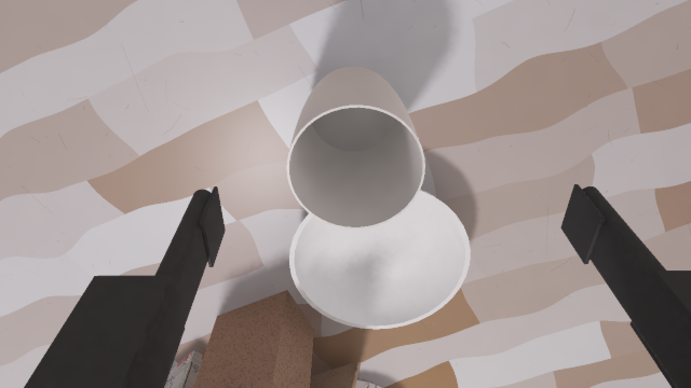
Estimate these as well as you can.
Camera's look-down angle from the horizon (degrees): 61
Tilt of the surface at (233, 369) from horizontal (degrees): 90
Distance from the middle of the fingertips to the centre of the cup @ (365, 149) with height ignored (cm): 2
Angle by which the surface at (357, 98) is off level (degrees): 90
